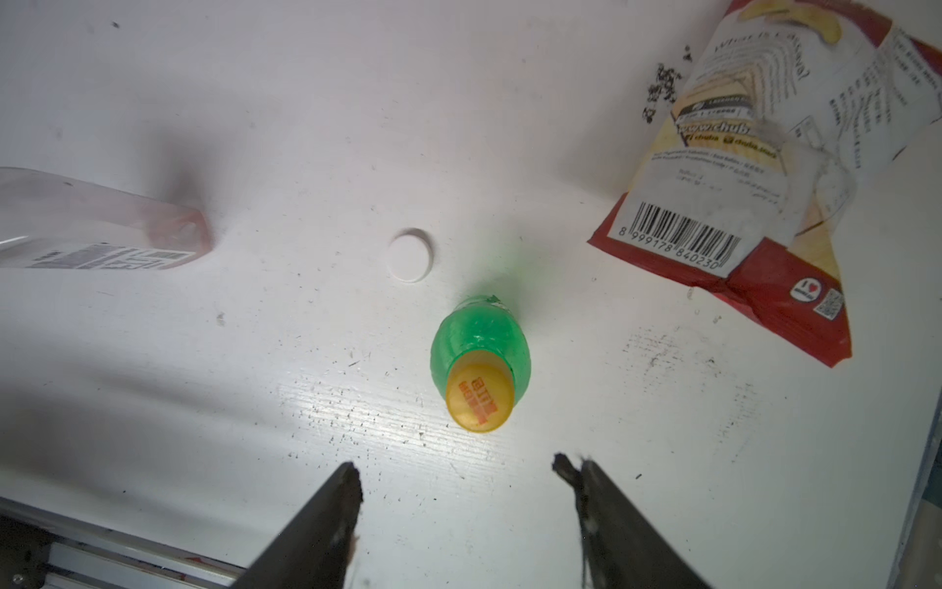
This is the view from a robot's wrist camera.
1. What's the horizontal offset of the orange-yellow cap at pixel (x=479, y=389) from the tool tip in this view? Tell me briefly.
I'd say 0.3 cm to the right.
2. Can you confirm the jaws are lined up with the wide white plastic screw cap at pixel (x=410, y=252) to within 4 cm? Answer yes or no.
No.
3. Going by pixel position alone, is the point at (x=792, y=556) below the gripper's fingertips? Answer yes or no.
Yes.
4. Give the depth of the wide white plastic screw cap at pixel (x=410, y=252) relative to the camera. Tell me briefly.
28.9 cm or so.
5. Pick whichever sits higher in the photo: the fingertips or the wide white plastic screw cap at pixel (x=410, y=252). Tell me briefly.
In the photo, the wide white plastic screw cap at pixel (x=410, y=252) appears higher than the fingertips.
